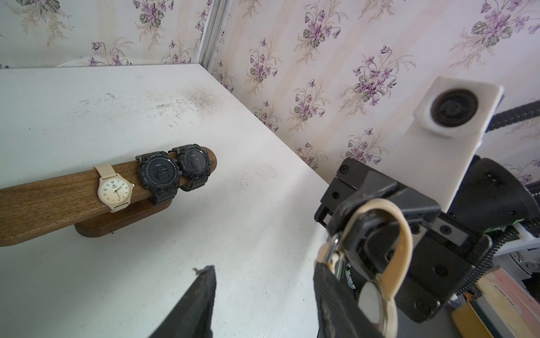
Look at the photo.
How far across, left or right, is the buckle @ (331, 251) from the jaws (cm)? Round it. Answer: right: 3 centimeters
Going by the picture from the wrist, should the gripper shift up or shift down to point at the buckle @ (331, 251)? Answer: up
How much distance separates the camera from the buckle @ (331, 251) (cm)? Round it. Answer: 9 centimeters
